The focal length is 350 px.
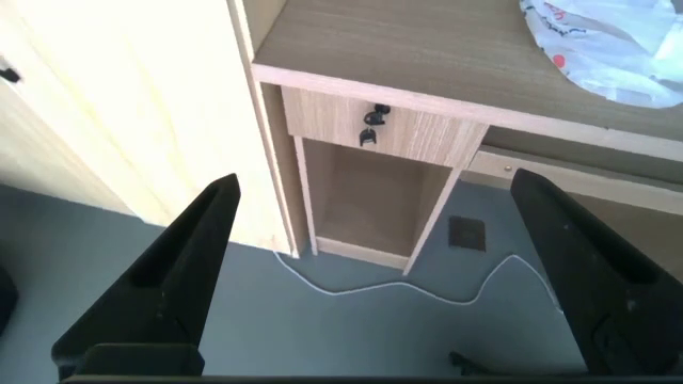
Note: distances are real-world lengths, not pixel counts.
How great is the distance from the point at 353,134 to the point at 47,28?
0.439m

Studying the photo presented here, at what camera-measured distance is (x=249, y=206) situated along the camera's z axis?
778 mm

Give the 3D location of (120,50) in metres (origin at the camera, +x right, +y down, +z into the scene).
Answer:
(-0.302, -0.204, 0.469)

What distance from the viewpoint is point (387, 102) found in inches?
17.63

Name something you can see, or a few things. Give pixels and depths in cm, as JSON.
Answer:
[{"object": "floor", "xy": [352, 319], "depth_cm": 98.3}]

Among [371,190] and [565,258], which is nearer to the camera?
[565,258]

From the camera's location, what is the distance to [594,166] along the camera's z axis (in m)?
0.510

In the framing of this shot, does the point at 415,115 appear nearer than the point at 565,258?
No

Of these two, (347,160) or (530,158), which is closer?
(530,158)

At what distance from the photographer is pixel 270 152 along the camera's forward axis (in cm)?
60.9

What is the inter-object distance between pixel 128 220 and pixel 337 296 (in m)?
0.721

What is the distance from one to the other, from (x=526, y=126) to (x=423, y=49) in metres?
0.168

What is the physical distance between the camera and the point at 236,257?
106.9 cm

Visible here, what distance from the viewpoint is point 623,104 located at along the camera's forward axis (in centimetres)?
43.6

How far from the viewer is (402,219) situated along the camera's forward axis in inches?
38.83

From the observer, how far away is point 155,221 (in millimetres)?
987

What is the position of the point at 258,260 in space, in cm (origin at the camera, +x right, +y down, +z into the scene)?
(-25.6, 18.1, 106.4)

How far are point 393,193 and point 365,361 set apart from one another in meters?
0.462
